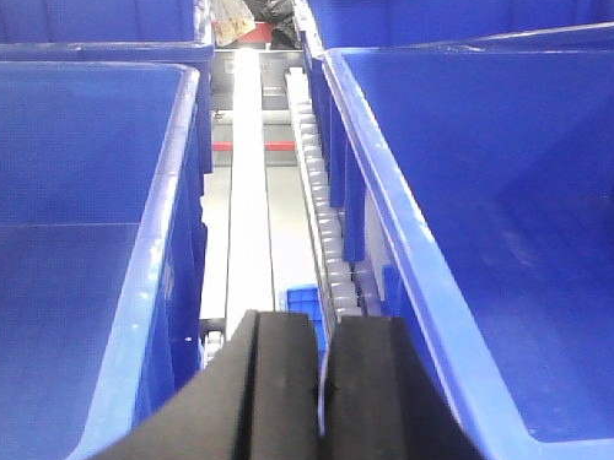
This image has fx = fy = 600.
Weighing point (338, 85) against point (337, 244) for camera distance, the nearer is point (338, 85).
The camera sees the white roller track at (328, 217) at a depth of 26.4 inches.
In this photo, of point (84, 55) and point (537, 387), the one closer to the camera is point (537, 387).
